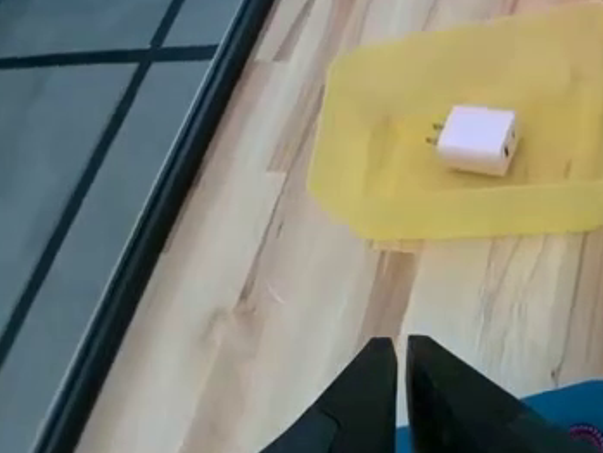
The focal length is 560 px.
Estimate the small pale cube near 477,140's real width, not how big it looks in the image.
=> roughly 0.049 m
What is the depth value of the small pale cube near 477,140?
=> roughly 0.370 m
